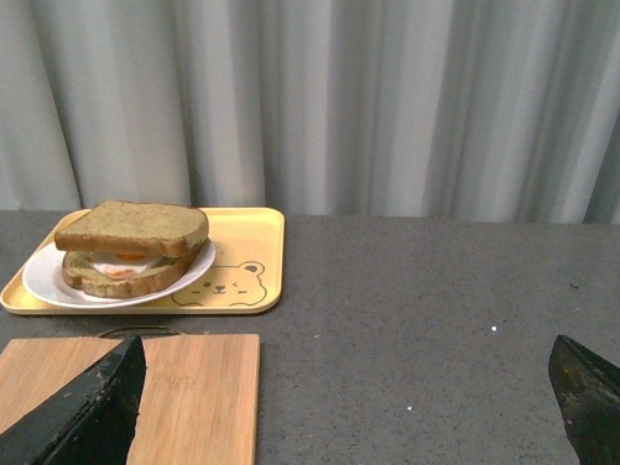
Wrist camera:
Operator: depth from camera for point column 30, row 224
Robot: About 700 millimeters.
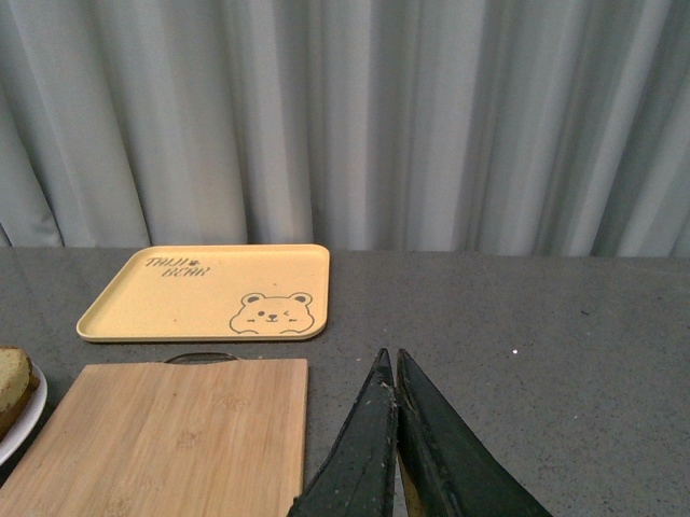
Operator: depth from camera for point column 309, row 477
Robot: About 363 millimeters.
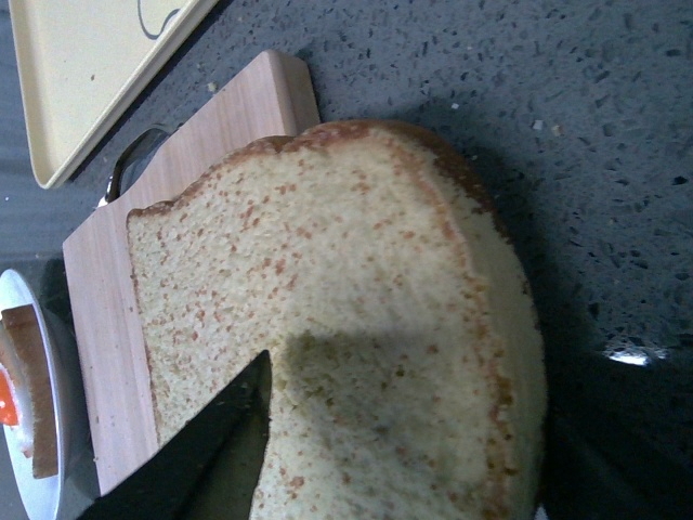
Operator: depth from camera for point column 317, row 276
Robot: About 93 millimeters.
